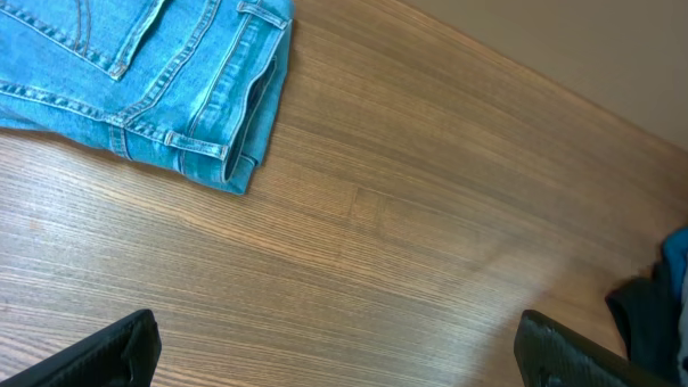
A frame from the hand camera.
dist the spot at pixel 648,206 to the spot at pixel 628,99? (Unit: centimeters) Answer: 17.1
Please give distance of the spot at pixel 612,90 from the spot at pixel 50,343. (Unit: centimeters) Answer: 74.8
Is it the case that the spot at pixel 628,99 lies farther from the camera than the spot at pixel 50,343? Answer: yes
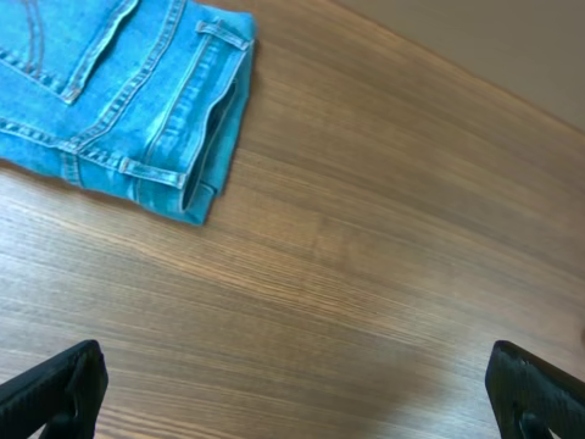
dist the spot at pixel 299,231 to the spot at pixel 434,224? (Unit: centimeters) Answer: 16.8
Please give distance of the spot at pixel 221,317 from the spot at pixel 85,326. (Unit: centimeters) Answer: 11.1
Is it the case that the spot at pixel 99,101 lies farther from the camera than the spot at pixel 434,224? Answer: no
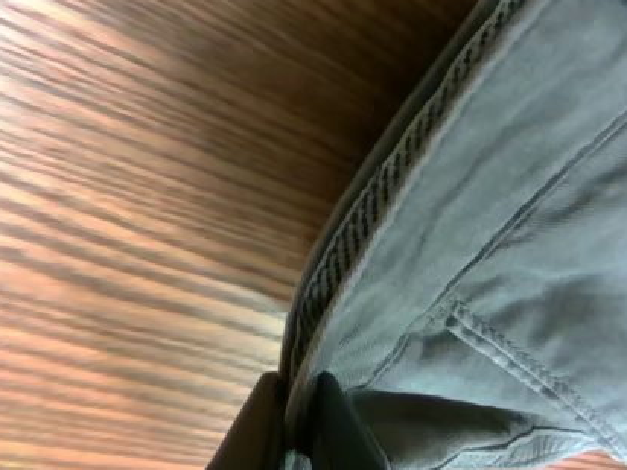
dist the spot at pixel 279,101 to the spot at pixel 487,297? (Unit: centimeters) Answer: 7.8
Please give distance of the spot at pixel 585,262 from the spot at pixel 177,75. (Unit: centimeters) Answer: 11.2
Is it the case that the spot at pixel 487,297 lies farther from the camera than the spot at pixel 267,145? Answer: yes
